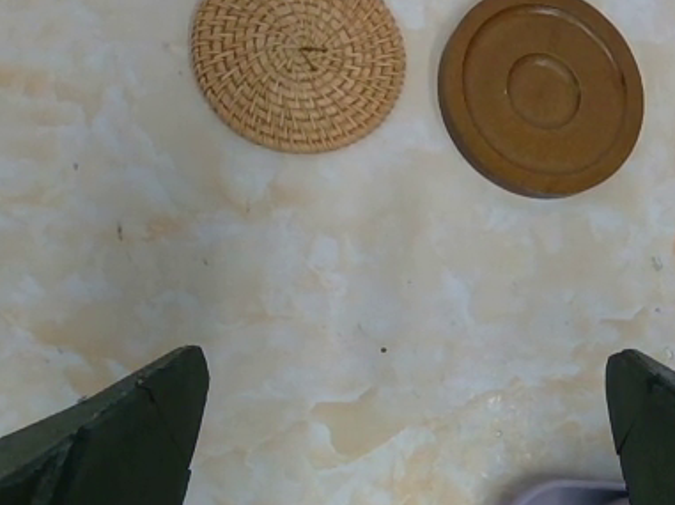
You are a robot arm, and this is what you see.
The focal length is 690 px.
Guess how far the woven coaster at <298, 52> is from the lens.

Roughly 33 centimeters from the viewpoint.

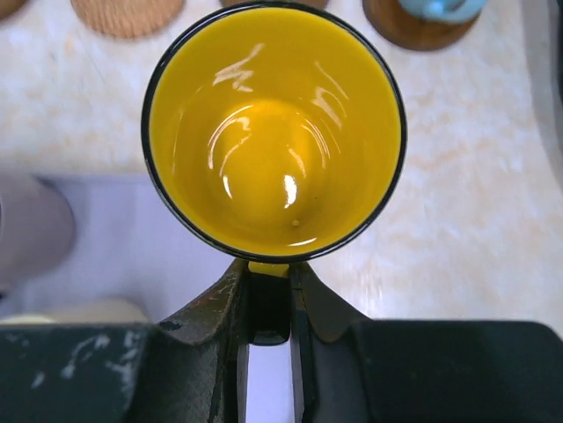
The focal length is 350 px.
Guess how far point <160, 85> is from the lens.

Roughly 11 centimeters from the viewpoint.

